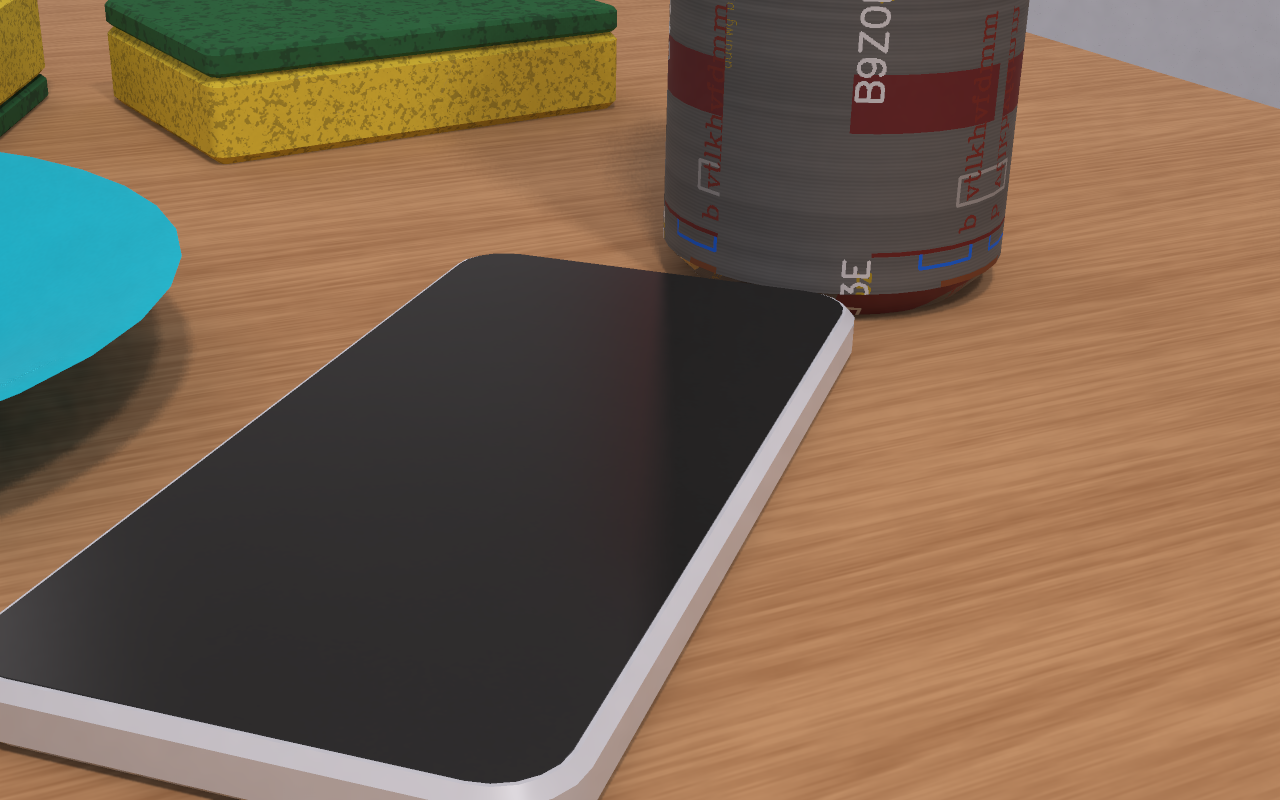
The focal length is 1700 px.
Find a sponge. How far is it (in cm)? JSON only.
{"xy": [354, 68], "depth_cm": 38.7}
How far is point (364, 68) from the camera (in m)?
0.388
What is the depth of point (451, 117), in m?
0.405
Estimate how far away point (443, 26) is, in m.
0.396
